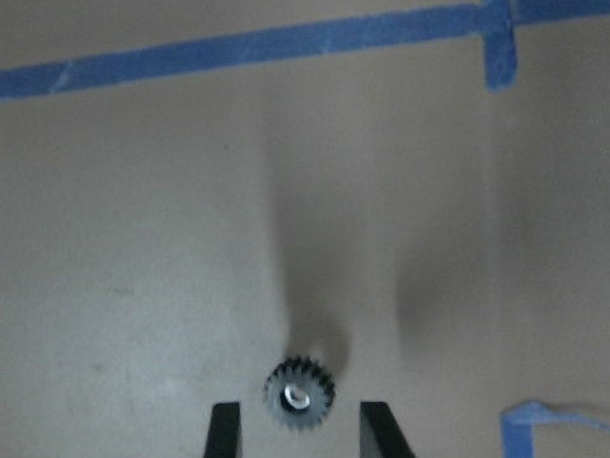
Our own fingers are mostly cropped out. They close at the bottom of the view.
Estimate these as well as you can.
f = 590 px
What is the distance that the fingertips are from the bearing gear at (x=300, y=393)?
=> roughly 3.5 cm
